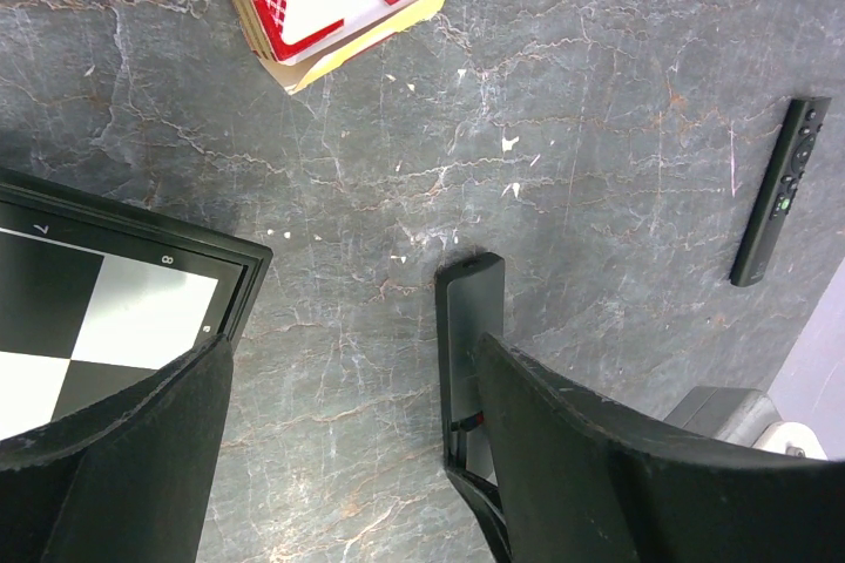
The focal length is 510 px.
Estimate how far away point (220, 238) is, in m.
0.16
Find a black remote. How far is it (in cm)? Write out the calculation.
Position in the image: (806, 110)
Opposite edges: (744, 286), (812, 97)
Size in the image = √((812 − 744)² + (286 − 97)²) = 201 px
Real size ≈ 15.1 cm
Distance = focal length × real size ÷ size in the image = 510 × 15.1 ÷ 201 = 38.3 cm
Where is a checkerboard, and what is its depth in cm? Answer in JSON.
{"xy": [14, 323], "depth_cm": 14.2}
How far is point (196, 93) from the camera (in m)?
0.16
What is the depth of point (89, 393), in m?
0.16
